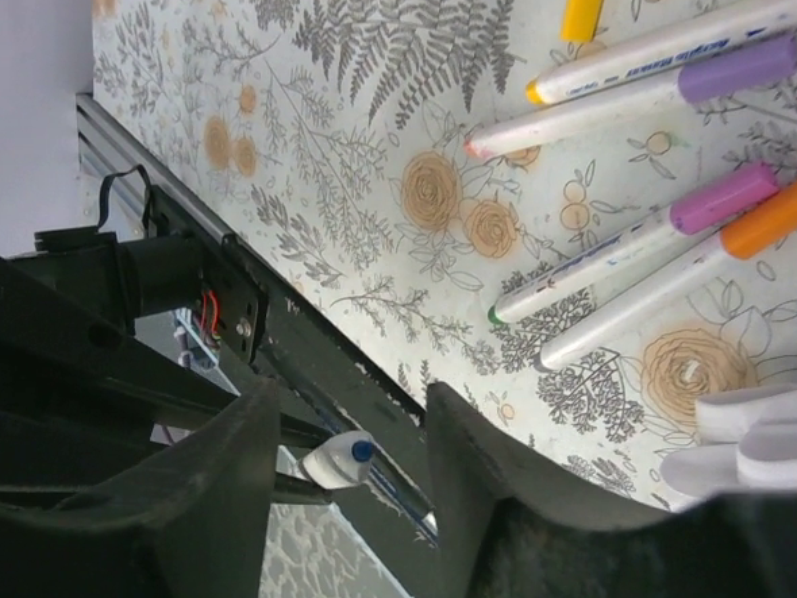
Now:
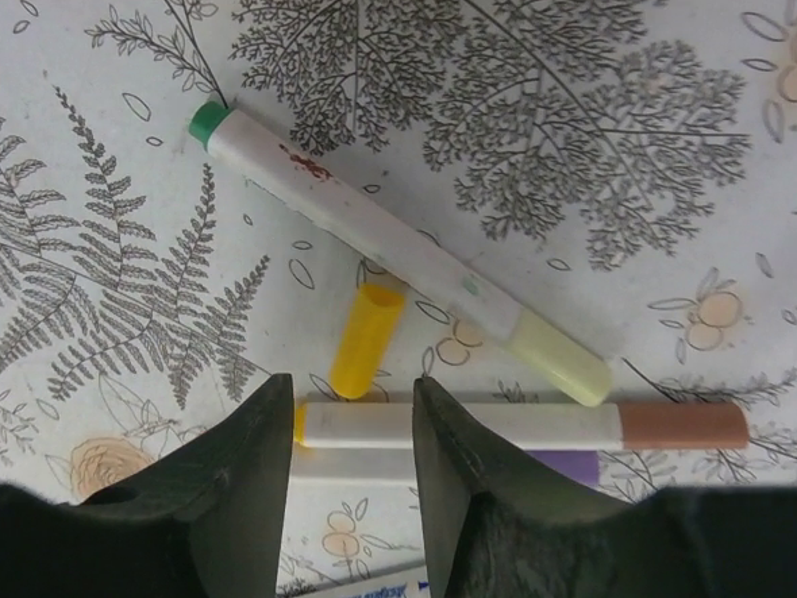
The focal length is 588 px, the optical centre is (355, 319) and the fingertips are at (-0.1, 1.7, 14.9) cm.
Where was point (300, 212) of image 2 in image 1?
out of view
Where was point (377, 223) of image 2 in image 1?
out of view
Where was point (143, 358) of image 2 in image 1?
[448, 77]
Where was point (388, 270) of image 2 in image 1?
out of view
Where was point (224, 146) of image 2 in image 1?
out of view
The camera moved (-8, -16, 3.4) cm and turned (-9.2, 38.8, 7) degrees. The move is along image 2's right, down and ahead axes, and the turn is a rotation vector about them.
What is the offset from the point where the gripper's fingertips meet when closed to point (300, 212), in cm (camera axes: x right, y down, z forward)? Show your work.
Match in image 1: out of view, so can't triangulate
Estimated depth ~ 14.2 cm
Right of the camera = (x - centre x) * depth / focal length = (300 - 355) * 14.2 / 588 = -1.3 cm
Down from the camera = (y - centre y) * depth / focal length = (212 - 319) * 14.2 / 588 = -2.6 cm
From the fingertips = (right, down, depth) - fingertips = (-1.3, -2.6, 14.2) - (-0.1, 1.7, 14.9) = (-1.2, -4.3, -0.7) cm
If I closed now, would that point be between the fingertips? no
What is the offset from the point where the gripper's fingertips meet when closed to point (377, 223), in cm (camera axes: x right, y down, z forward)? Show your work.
Match in image 1: out of view, so can't triangulate
Estimated depth ~ 14.2 cm
Right of the camera = (x - centre x) * depth / focal length = (377 - 355) * 14.2 / 588 = 0.5 cm
Down from the camera = (y - centre y) * depth / focal length = (223 - 319) * 14.2 / 588 = -2.3 cm
From the fingertips = (right, down, depth) - fingertips = (0.5, -2.3, 14.2) - (-0.1, 1.7, 14.9) = (0.6, -4.0, -0.7) cm
If I closed now, would that point be between the fingertips? no
